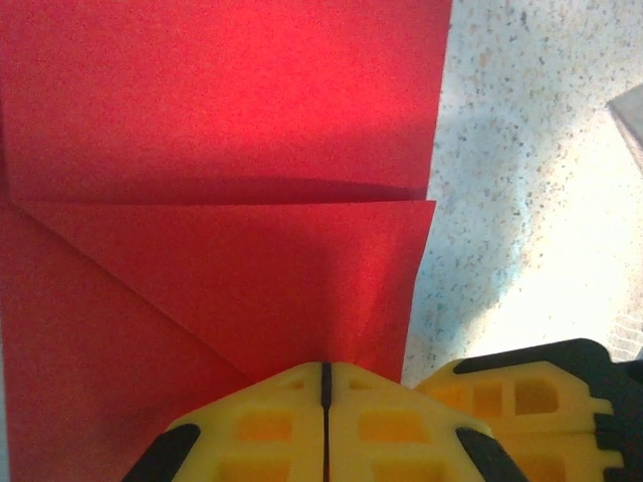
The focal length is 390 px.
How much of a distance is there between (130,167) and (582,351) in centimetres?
10.8

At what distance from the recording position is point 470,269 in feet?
0.453

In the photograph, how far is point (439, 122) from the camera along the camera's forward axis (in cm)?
11.0

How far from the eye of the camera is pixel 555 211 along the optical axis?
17.8 cm

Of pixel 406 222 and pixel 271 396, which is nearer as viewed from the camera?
pixel 271 396

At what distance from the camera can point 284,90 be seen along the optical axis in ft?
0.252

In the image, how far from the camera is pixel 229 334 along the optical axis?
3.12 inches

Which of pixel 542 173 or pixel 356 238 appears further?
pixel 542 173

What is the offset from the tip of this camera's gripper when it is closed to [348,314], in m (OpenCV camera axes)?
(0.005, -0.016, 0.003)

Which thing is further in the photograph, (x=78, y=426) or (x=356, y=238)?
(x=356, y=238)

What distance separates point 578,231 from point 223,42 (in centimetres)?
20.6

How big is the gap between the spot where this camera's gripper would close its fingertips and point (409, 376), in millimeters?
45

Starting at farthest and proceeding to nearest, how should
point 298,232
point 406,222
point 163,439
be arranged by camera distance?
point 406,222
point 298,232
point 163,439

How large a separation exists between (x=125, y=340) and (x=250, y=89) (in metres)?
0.050

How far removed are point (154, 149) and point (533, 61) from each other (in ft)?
0.447

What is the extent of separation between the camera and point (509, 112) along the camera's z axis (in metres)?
0.134

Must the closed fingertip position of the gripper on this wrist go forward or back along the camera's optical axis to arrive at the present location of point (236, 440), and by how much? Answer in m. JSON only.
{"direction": "back", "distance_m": 0.031}

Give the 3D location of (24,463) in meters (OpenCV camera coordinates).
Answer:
(-0.046, 0.035, 0.061)

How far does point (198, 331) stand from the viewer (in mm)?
75

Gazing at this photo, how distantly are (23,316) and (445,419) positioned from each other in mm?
68

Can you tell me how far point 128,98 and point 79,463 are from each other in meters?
0.061

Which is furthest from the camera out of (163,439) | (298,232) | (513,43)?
(513,43)

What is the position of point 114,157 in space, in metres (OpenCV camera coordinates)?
(-0.032, -0.013, 0.060)

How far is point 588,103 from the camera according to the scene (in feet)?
0.583

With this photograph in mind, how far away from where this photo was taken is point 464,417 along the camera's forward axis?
2.60 inches

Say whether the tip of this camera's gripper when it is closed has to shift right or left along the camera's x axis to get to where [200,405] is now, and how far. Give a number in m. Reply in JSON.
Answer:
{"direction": "left", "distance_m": 0.026}

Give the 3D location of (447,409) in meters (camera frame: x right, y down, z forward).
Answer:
(0.022, 0.030, 0.069)
